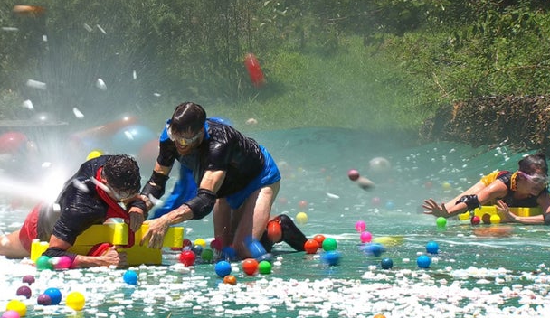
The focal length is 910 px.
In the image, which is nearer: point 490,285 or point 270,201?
point 490,285

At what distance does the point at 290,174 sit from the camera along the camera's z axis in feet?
65.1

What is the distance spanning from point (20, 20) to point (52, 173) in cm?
1101

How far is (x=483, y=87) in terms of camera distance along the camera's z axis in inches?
786

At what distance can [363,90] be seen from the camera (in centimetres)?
2855

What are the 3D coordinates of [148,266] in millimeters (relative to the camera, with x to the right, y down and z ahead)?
(-1145, 973, 8251)

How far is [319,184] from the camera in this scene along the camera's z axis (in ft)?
60.6

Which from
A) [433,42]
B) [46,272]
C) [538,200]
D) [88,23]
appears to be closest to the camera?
[46,272]

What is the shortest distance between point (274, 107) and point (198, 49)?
4122mm

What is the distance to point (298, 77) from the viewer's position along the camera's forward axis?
100 ft

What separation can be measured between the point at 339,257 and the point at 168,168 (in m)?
1.77

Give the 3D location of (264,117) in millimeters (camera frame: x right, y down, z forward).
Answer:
(-335, -1324, 29258)

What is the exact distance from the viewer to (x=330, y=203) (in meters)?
15.7

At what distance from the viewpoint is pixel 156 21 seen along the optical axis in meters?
31.1

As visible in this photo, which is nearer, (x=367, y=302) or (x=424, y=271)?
(x=367, y=302)

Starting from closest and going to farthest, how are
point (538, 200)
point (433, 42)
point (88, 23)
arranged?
point (538, 200), point (433, 42), point (88, 23)

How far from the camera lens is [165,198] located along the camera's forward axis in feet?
29.0

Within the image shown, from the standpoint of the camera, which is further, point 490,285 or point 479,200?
point 479,200

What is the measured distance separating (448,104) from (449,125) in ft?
2.70

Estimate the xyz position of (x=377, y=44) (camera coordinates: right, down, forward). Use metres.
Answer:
(3.22, -3.59, 28.58)

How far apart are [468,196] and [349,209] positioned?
3268 mm

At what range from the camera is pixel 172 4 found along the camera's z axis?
31380mm

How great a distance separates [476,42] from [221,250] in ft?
43.2
